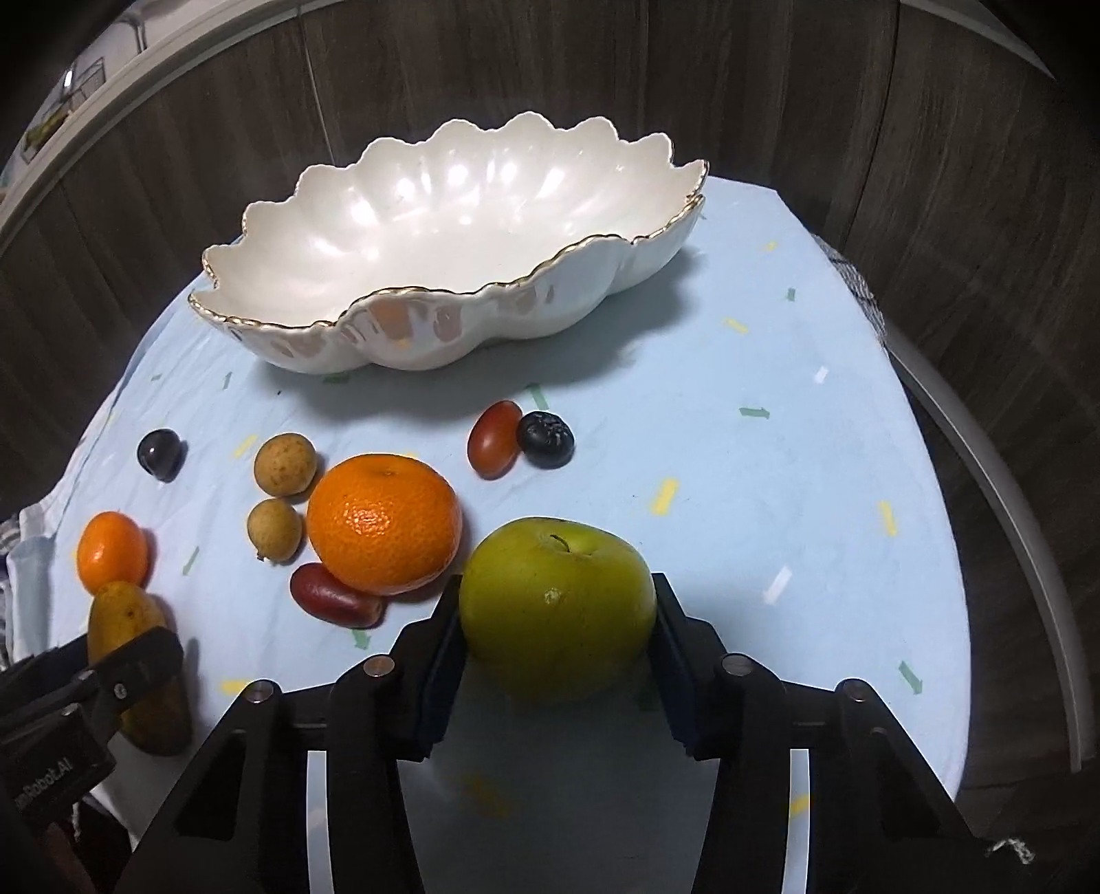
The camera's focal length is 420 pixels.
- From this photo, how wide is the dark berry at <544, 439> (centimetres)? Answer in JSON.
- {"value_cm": 2.0}
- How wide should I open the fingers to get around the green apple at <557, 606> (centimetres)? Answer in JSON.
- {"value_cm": 4.6}
